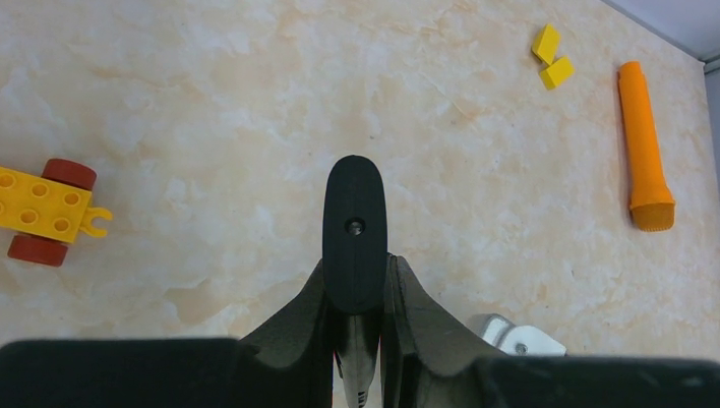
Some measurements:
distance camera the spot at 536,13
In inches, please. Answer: about 21.6 in
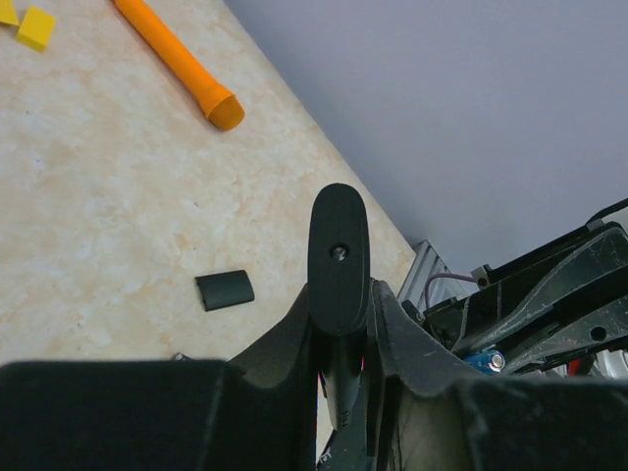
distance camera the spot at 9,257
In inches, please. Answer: about 14.0 in
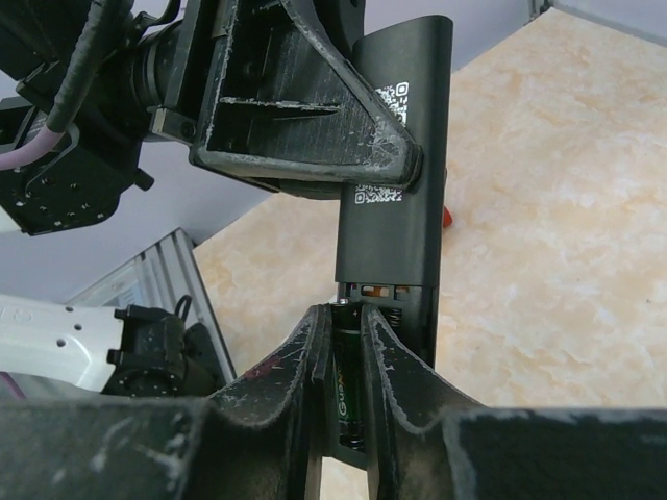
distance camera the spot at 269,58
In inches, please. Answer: about 6.9 in
